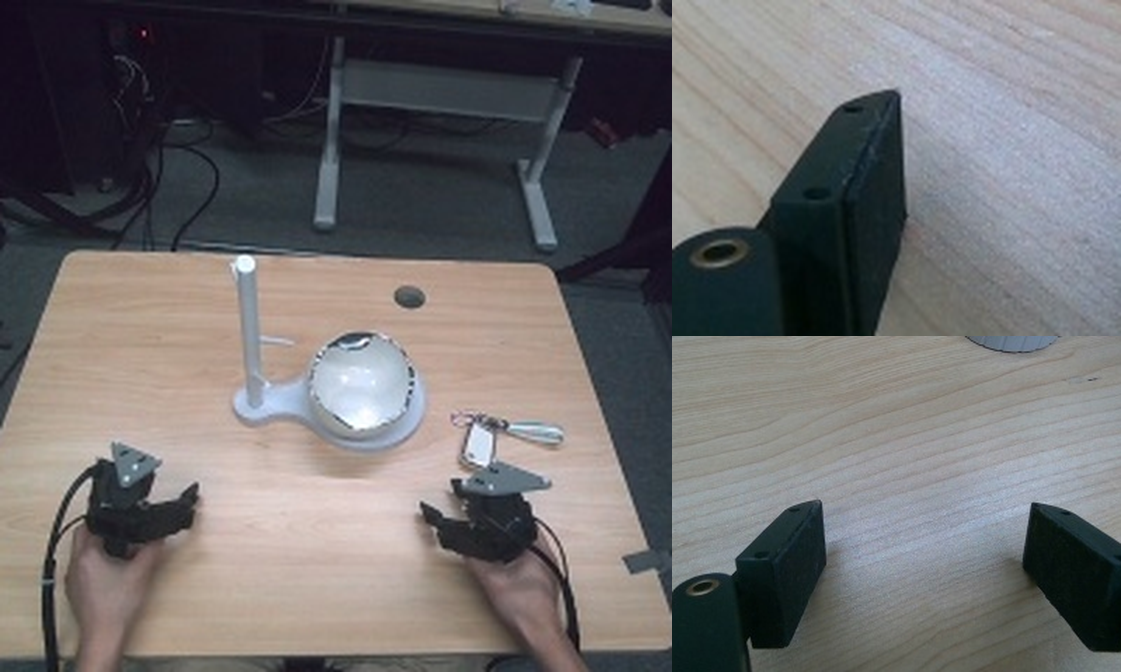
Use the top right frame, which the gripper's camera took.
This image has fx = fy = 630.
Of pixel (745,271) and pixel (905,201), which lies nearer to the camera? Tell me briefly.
Of pixel (745,271) and pixel (905,201), the camera is closer to pixel (745,271).
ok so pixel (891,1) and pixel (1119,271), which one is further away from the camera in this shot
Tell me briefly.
Of pixel (891,1) and pixel (1119,271), the one farther from the camera is pixel (891,1).
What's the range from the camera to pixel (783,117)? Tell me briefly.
Relative to the camera, pixel (783,117) sits at a depth of 4.8 inches.
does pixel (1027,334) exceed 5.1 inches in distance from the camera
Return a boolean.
false
